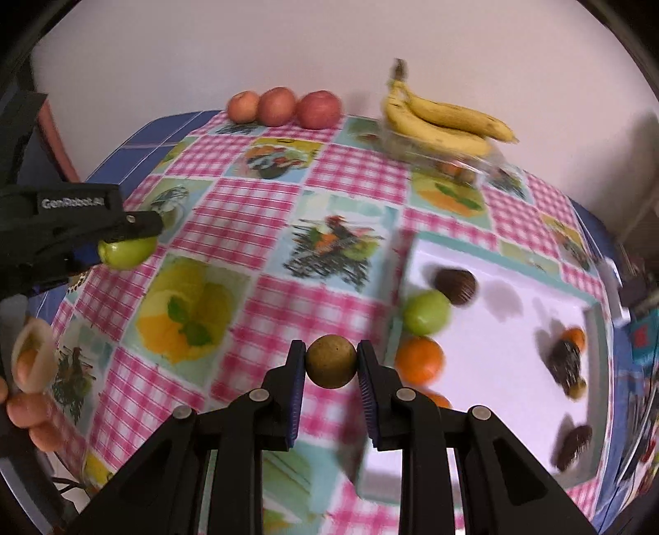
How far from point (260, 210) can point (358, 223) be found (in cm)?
10.7

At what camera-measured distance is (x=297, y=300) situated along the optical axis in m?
0.21

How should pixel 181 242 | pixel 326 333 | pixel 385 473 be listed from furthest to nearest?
1. pixel 181 242
2. pixel 326 333
3. pixel 385 473

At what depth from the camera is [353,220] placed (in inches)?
10.02

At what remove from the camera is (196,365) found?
0.18 meters

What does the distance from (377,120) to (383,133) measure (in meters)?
0.14

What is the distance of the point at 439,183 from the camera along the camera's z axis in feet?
0.95

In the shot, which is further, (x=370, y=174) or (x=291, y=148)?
(x=291, y=148)

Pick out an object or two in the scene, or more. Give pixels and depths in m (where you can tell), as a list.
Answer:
- white tray (507,329): 0.193 m
- small round brown fruit (332,361): 0.108 m
- tablecloth (264,231): 0.248 m
- clear plastic box (449,161)
- green apple (426,312): 0.163 m

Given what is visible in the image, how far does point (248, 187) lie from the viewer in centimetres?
28.0

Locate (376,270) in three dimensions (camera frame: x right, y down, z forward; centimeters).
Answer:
(4.4, -1.1, 22.6)

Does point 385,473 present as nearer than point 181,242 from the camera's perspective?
Yes

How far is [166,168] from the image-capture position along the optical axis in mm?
315

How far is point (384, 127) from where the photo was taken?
0.28 metres

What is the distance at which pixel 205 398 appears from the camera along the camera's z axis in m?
0.17

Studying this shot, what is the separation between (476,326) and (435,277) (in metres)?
0.06

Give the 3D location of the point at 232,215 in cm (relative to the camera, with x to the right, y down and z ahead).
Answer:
(-10.5, -7.5, 25.9)

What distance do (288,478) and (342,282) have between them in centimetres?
16.6
